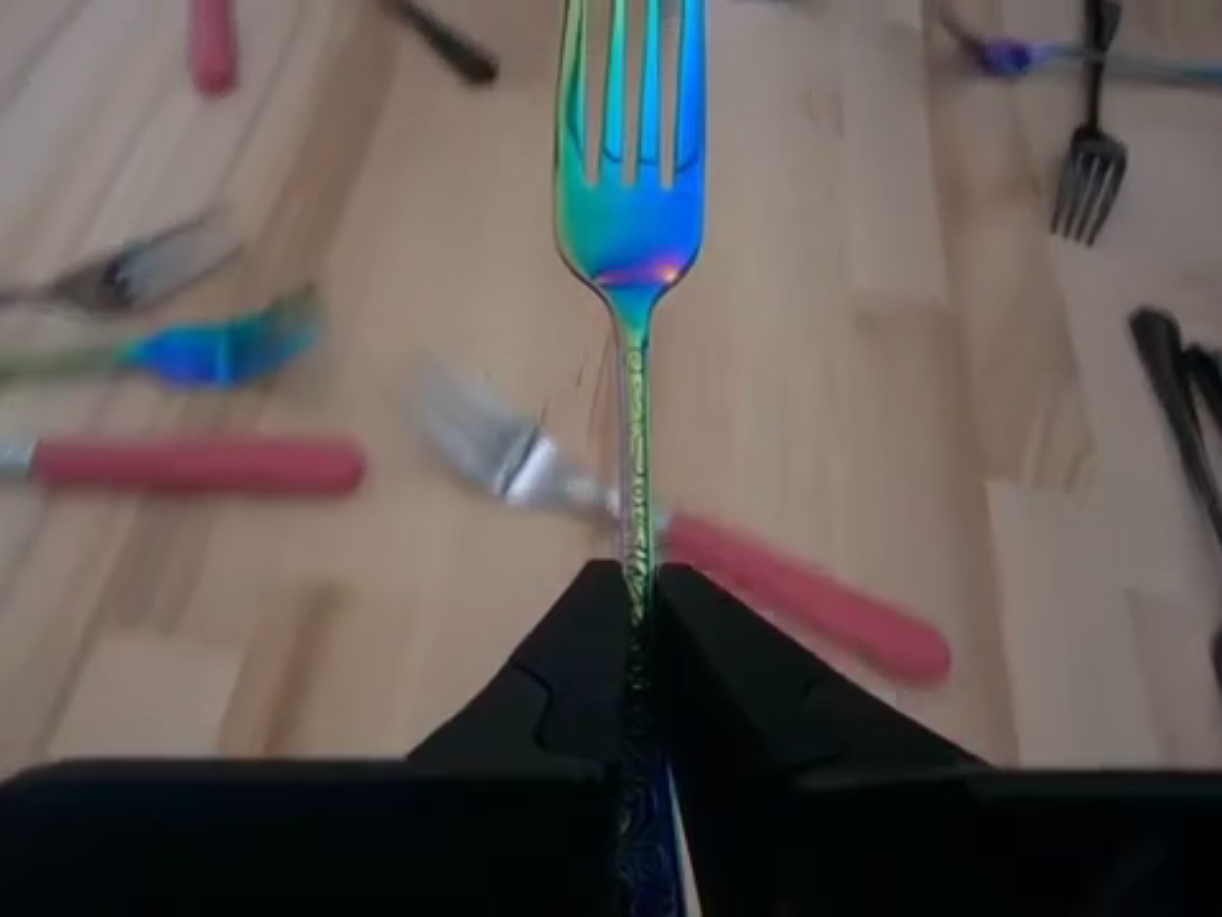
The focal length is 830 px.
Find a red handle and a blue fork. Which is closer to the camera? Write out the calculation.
Red handle: pixel (765, 576), depth ≈ 25.7 cm
Blue fork: pixel (630, 220), depth ≈ 11.5 cm
Comparison: 11.5 < 25.7
Closer to the camera: blue fork
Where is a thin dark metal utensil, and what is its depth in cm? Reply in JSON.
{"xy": [1098, 161], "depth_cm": 38.6}
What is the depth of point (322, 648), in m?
0.240
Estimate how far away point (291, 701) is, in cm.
23.2
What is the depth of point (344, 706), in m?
0.233
